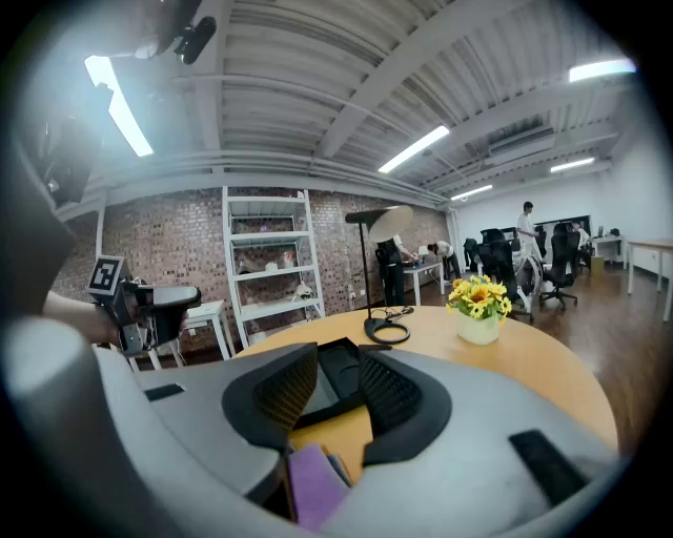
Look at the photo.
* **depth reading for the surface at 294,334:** 0.64 metres
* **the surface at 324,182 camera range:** 2.70 metres
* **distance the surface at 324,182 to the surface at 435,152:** 2.13 metres
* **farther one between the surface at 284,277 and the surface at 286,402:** the surface at 284,277
